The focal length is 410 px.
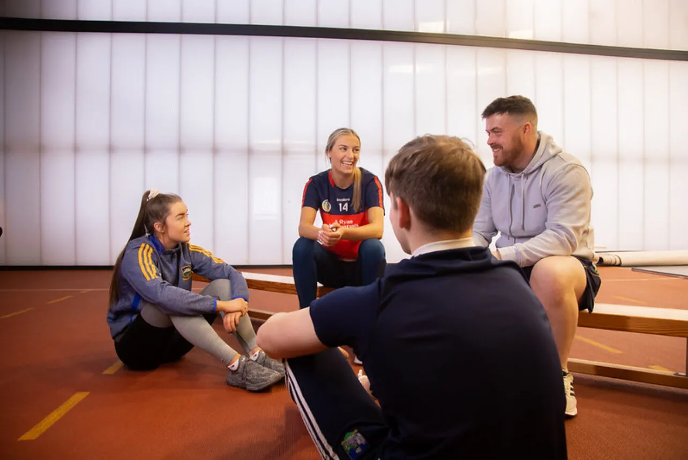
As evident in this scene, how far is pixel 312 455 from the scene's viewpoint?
119cm

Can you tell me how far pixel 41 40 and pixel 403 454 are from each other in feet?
21.7

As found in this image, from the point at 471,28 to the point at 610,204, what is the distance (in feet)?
10.4

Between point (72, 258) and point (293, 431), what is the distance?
5214mm

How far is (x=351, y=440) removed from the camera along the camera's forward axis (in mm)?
762

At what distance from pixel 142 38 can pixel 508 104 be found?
17.2ft

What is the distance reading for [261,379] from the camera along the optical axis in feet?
5.33

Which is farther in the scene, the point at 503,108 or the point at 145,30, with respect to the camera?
the point at 145,30

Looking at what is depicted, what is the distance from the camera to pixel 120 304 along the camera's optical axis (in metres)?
1.73

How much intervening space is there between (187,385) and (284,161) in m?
4.08

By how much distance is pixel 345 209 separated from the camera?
224cm

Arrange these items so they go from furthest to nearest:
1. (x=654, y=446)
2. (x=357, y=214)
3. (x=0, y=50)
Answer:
(x=0, y=50)
(x=357, y=214)
(x=654, y=446)

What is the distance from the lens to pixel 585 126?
5801mm

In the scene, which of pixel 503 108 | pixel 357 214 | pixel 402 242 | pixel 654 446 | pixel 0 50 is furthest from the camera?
pixel 0 50

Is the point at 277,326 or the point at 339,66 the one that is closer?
the point at 277,326

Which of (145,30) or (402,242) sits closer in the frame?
(402,242)

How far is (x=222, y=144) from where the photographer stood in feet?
17.8

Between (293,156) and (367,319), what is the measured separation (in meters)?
5.00

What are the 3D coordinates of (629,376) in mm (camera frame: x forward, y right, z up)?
(1708, 1188, -609)

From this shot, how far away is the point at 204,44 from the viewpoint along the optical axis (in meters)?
5.32

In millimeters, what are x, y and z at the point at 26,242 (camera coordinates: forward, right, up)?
(5234, -4050, -157)

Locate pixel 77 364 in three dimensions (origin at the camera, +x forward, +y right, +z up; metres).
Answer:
(1.92, -1.24, -0.63)

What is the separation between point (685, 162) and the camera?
5.98 meters
